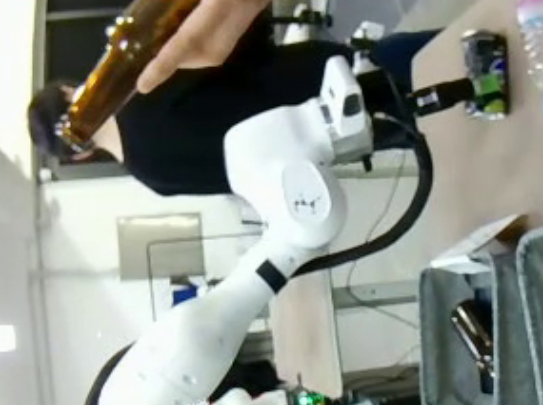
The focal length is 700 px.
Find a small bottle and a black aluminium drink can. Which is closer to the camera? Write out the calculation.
Small bottle: at (542, 2), depth ≈ 71.1 cm
Black aluminium drink can: at (482, 46), depth ≈ 85.6 cm
Compare the depths: 71.1 < 85.6
Answer: small bottle
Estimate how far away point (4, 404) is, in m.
3.691
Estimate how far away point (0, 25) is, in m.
4.909
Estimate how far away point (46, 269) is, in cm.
509.9
